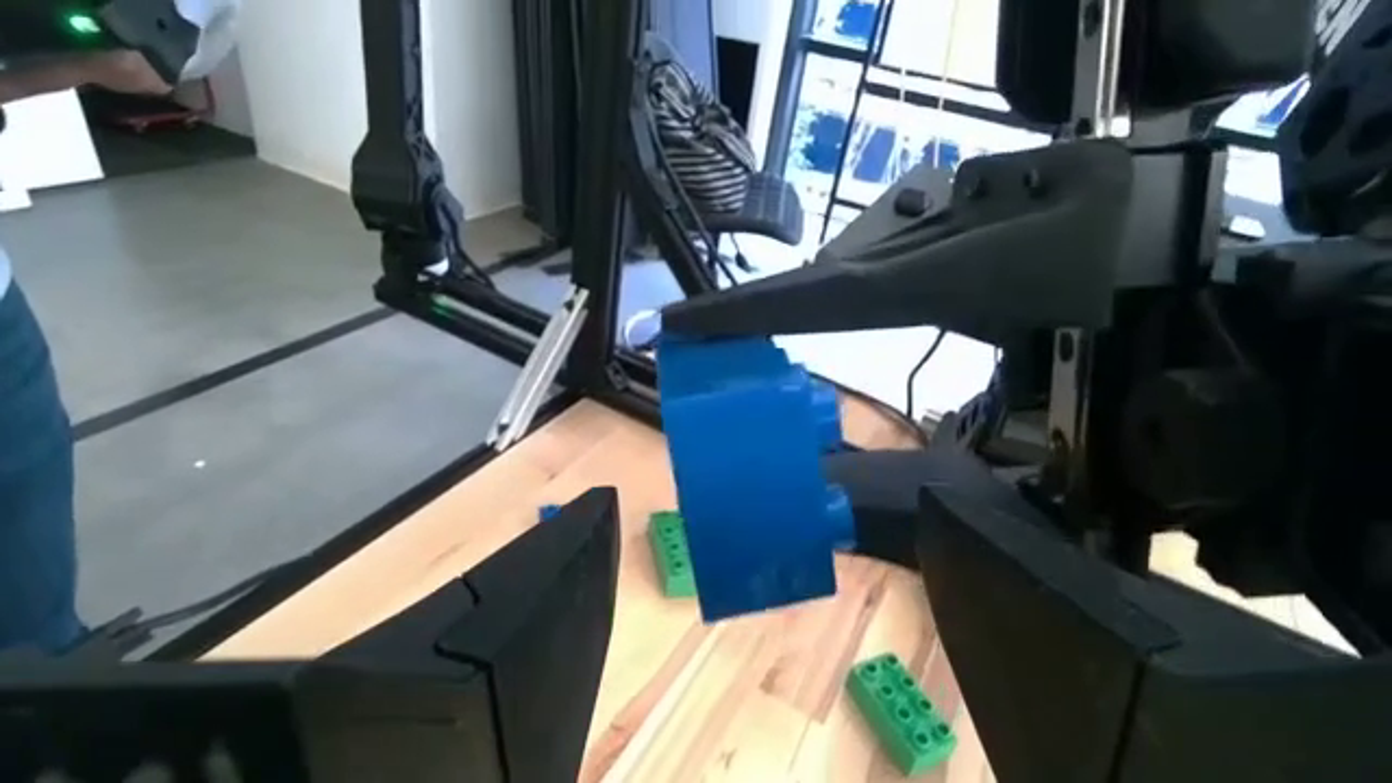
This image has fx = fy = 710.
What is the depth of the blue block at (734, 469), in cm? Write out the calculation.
Physical span ≈ 2.0 cm
Edges: (676, 481), (824, 451)
Span in pixels = √((824 − 676)² + (481 − 451)²) = 151 px
Distance from the camera = focal length × physical span / span in pixels = 710 × 2.0 / 151 = 9.4 cm
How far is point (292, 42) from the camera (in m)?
2.899
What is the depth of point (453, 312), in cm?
73.8
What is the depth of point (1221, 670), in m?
0.053
